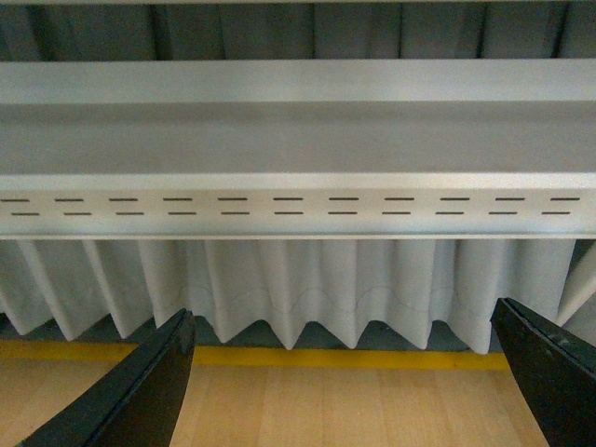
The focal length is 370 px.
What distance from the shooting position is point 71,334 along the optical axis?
2.491 feet

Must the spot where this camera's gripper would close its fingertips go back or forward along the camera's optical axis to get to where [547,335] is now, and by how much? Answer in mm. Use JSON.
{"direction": "back", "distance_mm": 21}

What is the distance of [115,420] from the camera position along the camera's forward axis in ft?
0.22

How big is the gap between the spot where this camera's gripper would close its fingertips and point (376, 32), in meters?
0.58

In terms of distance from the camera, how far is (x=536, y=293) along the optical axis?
72.8cm

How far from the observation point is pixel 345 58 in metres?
0.58

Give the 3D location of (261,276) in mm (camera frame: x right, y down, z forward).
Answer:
(-81, 106, 816)

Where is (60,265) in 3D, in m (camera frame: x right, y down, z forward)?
(-0.514, 0.082, 0.793)

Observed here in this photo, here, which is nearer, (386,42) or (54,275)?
(386,42)

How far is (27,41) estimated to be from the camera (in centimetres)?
56.6

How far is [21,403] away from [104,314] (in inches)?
8.78

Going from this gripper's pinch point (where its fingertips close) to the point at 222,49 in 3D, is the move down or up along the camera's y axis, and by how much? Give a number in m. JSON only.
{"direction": "up", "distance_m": 0.306}

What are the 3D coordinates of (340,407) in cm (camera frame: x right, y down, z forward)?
(8.4, 35.8, 73.5)

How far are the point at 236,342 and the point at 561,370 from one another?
812 mm

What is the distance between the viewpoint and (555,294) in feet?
2.35

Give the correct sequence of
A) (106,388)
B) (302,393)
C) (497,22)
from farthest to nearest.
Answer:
(302,393)
(497,22)
(106,388)

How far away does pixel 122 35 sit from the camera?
0.57 metres

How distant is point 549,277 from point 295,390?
0.55 meters

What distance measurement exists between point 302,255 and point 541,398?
28.00 inches

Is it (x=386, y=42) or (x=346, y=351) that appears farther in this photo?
(x=346, y=351)

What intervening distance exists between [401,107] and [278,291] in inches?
16.86

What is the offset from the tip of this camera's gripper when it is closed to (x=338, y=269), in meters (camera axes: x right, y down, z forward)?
(0.075, 0.063, 0.662)

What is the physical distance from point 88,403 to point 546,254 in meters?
0.80

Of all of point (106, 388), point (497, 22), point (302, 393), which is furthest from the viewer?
point (302, 393)

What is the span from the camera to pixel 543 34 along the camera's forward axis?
0.55 meters

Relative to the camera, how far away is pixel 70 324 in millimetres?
757

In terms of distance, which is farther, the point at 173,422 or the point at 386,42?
the point at 386,42
